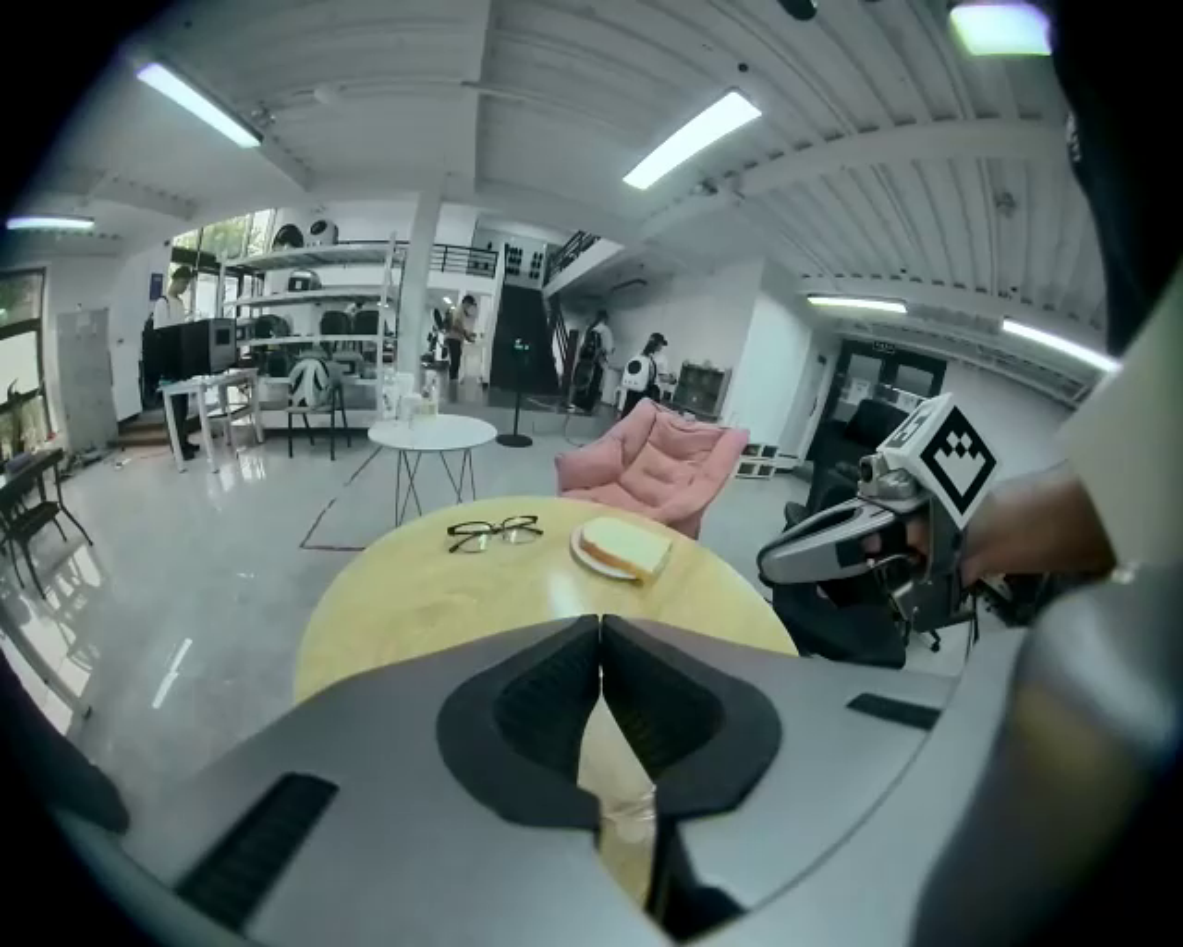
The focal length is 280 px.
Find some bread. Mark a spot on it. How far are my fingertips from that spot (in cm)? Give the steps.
Where the fingertips would meet: pixel (613, 604), depth: about 11.0 cm
Bread: pixel (618, 544), depth: about 41.2 cm
Ahead = object depth - fingertip depth = 41.2 - 11.0 = 30.2 cm
Right of the fingertips: about 2.8 cm
Down from the fingertips: about 4.9 cm
Total distance = sqrt(ahead^2 + right^2 + down^2) = sqrt(30.2^2 + 2.8^2 + 4.9^2) = 30.7 cm
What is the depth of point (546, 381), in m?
5.391
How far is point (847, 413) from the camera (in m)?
3.697
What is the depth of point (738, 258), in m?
2.867
